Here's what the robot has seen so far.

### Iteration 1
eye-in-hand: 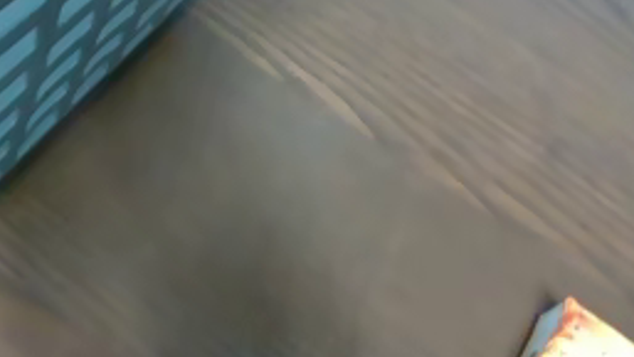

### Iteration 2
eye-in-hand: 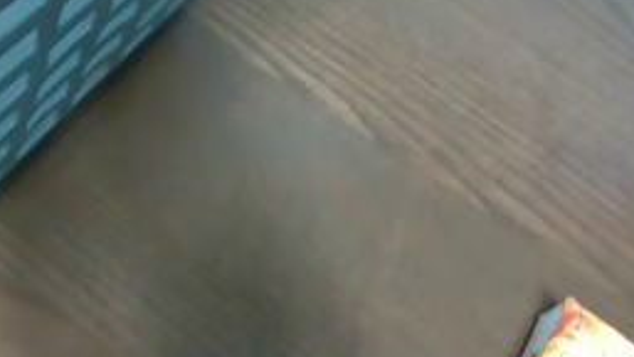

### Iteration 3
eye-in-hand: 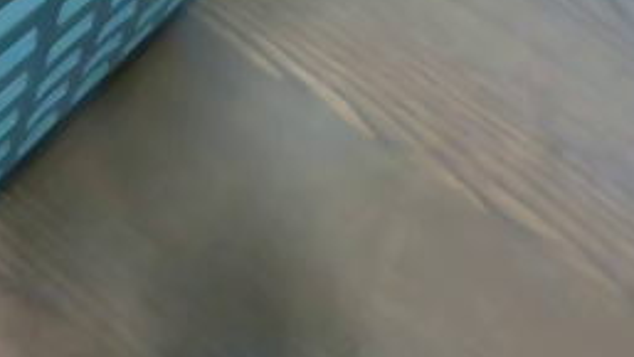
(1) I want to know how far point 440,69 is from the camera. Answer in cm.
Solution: 48.7
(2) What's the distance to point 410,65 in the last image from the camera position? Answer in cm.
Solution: 48.0
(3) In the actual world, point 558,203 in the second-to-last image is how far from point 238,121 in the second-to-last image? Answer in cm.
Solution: 18.9
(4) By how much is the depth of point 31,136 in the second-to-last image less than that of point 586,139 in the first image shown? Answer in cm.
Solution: 18.0
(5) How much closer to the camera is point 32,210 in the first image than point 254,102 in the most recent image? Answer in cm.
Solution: 7.5
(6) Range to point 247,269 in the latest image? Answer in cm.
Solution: 37.5
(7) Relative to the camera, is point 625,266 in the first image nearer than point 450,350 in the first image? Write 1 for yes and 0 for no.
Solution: 0
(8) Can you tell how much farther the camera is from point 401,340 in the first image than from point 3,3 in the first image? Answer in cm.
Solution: 18.6
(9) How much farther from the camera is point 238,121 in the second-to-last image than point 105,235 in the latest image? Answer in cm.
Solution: 5.9
